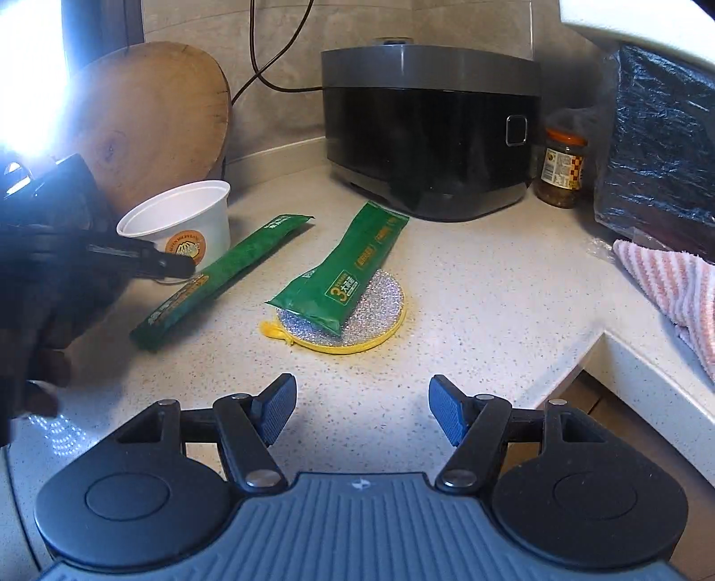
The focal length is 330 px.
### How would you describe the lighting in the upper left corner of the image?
The upper left corner is overexposed by very bright light.

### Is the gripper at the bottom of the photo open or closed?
Open

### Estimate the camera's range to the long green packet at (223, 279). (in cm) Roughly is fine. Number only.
31

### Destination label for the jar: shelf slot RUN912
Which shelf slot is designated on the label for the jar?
Shelf slot RUN912

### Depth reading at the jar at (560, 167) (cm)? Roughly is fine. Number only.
40

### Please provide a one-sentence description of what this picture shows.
A robotic gripper is positioned over a speckled kitchen counter that holds two green packets, a round silvery pad with a yellow edge, a white tub, a black appliance and a jar.

